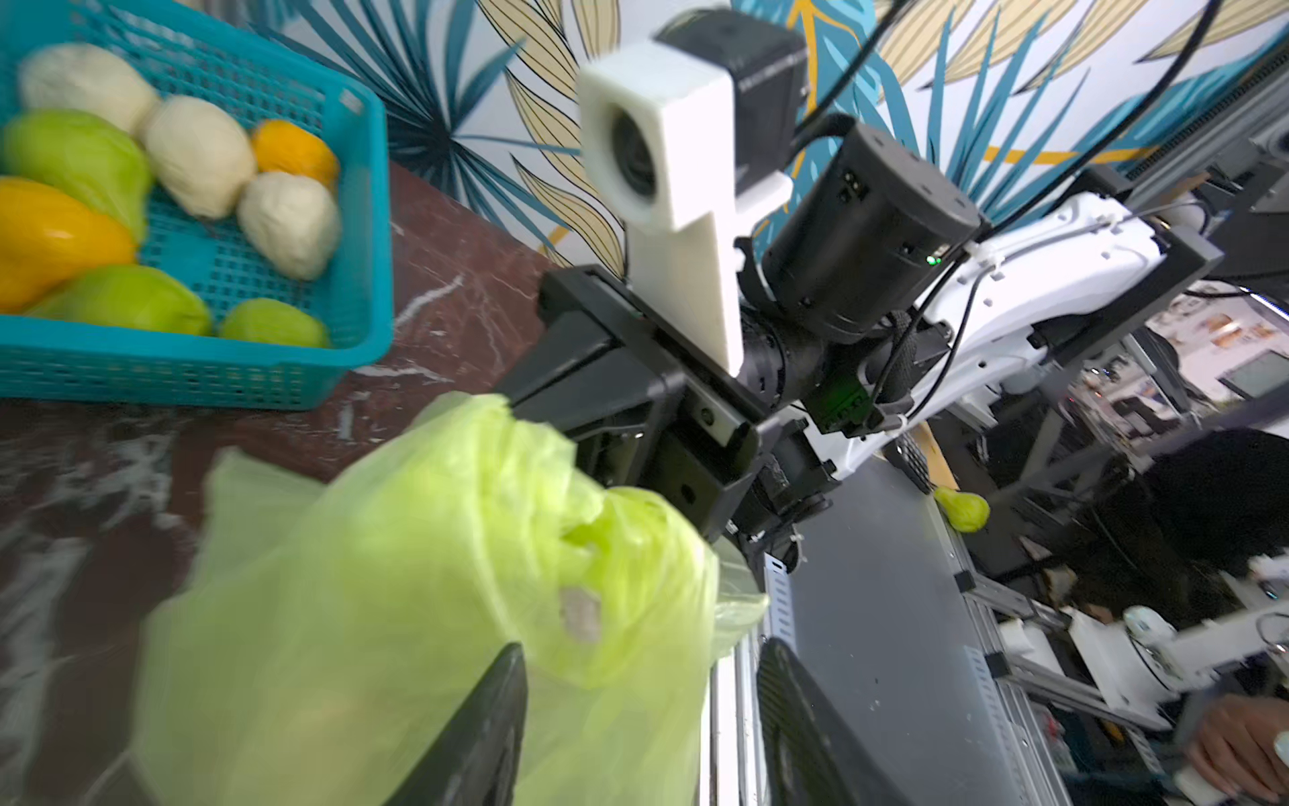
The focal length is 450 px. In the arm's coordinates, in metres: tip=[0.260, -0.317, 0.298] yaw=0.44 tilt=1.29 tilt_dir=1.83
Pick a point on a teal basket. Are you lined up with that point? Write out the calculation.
Teal basket: at (176, 362)
Where the gripper would land if it went straight down: (401, 793)
Gap right in the image ≈ -0.188 m
Gap up in the image ≈ 0.155 m
Image right, in the arm's axes = (cos(yaw), sin(yaw)) = (cos(0.44), sin(0.44)) = (0.905, 0.426)
Image up, in the arm's axes = (-sin(yaw), cos(yaw)) = (-0.426, 0.905)
Move = gap right * image right + gap up * image up = -0.188 * (0.905, 0.426) + 0.155 * (-0.426, 0.905) = (-0.236, 0.060) m
New position = tip + move = (0.260, -0.317) + (-0.236, 0.060) = (0.024, -0.257) m
Length of the move = sqrt((-0.236)^2 + 0.060^2) = 0.244 m
Lined up (within 0.02 m)? 0.244 >= 0.02, so no
